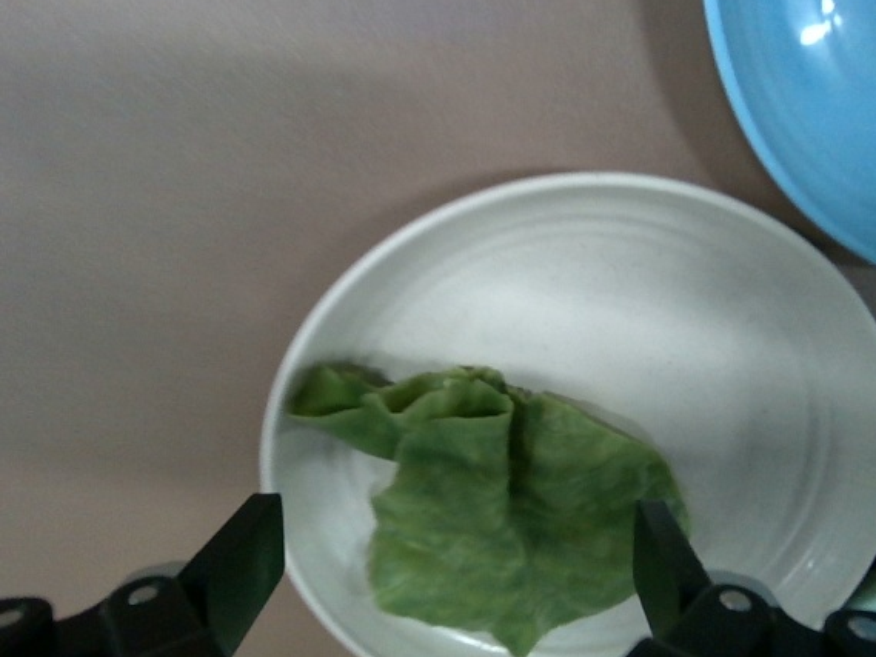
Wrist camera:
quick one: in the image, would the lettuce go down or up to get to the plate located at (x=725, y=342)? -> up
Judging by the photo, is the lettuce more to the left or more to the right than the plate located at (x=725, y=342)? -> left
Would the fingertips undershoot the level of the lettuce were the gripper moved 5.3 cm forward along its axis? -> no
